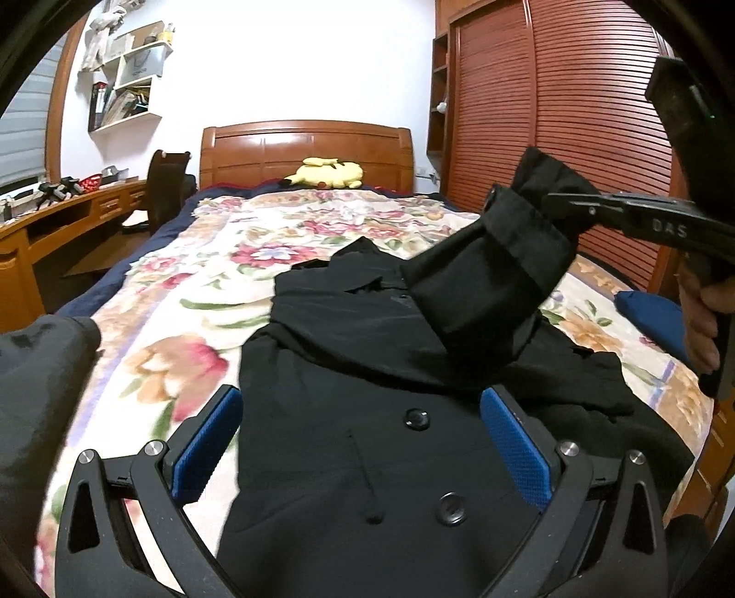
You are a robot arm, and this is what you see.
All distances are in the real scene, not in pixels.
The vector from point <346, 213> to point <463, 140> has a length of eighty-five centimetres.
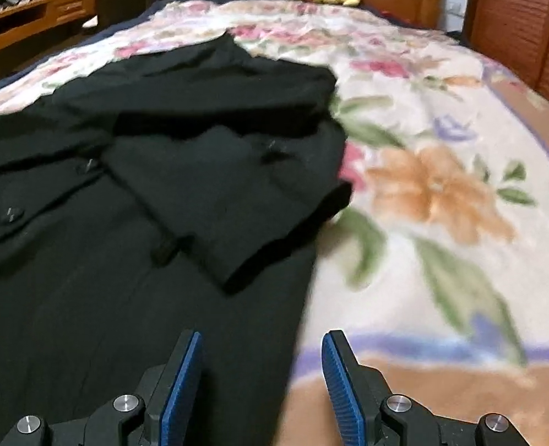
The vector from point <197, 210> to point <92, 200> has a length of eight centimetres.
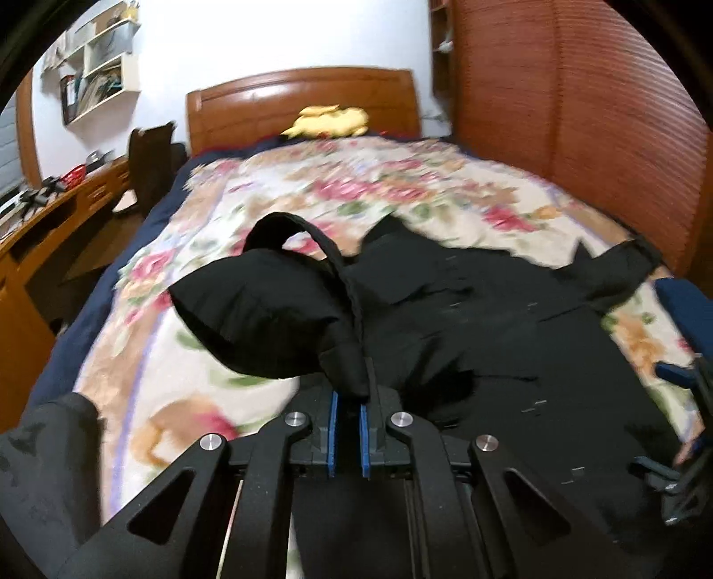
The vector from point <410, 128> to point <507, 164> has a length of sixty-six centimetres.
